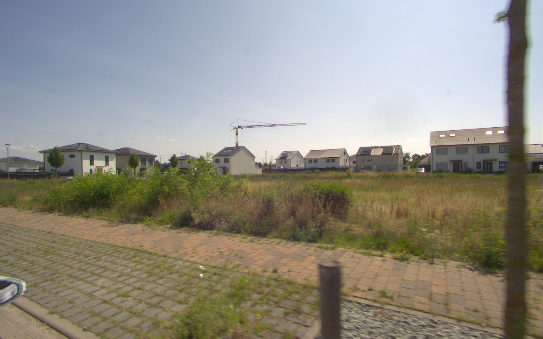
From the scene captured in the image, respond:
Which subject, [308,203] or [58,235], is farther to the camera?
[58,235]

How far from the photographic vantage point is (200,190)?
8.22 meters

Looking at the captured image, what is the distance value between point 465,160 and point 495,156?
15.1 ft

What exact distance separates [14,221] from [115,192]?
2.87 metres

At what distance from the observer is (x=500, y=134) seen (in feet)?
177

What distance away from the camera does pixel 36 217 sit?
9.23 m

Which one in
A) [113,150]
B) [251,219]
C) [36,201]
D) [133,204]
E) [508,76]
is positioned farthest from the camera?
[113,150]

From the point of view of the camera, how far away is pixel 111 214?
8909 millimetres

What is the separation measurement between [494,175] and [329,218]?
1950 inches

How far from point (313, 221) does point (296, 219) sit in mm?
457

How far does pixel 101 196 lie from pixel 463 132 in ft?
223

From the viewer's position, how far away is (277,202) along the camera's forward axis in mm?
6634

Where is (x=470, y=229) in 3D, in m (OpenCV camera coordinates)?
(3.65, 0.97, 5.11)

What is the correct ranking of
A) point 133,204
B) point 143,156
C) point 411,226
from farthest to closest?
1. point 143,156
2. point 133,204
3. point 411,226

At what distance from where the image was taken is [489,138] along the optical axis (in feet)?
176

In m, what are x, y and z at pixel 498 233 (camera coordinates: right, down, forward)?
(3.29, 0.82, 4.02)

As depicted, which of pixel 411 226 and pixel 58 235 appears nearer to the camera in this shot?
pixel 411 226

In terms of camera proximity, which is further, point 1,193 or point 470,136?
point 470,136

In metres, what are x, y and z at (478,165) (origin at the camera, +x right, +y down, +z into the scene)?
(39.99, -1.66, 53.66)

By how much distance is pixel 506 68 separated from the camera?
166 centimetres

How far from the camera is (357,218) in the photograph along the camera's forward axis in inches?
244

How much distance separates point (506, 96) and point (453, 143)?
64808 millimetres

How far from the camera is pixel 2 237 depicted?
21.6ft
